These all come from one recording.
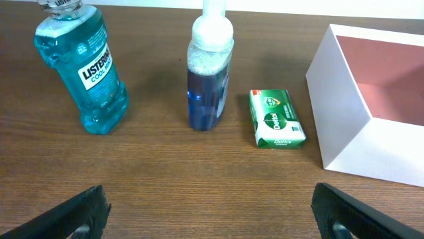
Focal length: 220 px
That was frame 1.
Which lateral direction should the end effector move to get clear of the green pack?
left

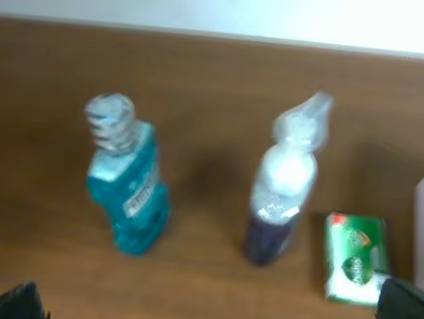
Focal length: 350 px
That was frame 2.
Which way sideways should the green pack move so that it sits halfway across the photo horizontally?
left

